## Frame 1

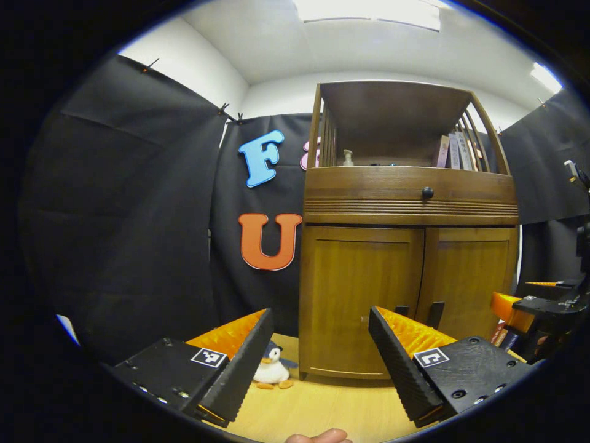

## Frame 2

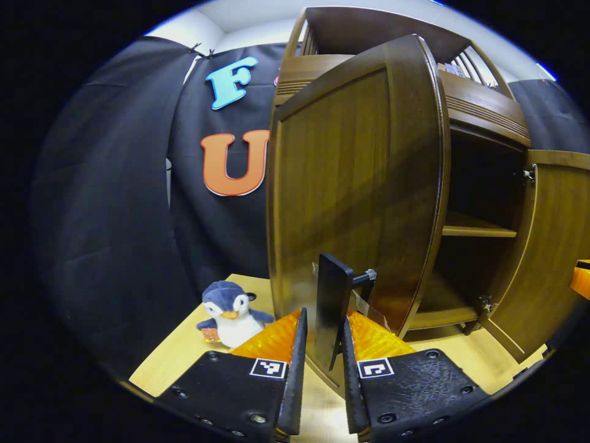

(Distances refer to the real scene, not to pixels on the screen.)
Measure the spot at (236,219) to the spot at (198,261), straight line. Roughly 28.8 cm in a straight line.
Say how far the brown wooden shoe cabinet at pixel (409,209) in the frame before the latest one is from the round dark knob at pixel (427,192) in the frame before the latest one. roughly 5.7 cm
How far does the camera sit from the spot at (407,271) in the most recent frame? Roughly 10.0 cm from the viewpoint.
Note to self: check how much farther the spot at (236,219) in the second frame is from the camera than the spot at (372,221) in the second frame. Roughly 54.2 cm farther from the camera.
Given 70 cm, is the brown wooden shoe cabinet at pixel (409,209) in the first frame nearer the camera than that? yes
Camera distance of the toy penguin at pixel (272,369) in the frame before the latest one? Its depth is about 41.9 cm.
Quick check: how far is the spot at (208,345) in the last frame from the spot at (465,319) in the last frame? They're about 49.2 cm apart.
